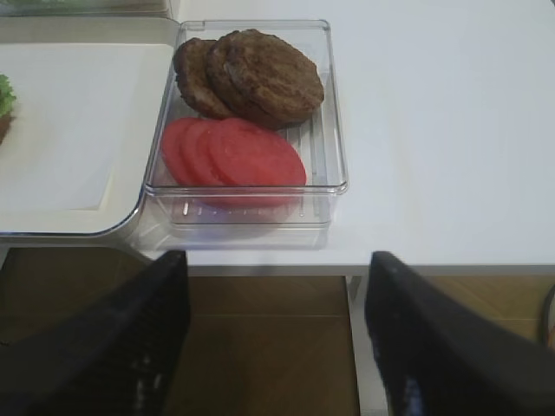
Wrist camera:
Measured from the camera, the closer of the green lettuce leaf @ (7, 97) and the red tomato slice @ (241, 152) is the red tomato slice.
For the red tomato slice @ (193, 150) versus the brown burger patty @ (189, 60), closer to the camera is the red tomato slice.
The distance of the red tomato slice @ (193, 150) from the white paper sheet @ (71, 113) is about 6 inches.
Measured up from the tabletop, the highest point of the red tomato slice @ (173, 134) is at 2 inches.
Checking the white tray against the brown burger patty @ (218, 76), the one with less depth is the brown burger patty.
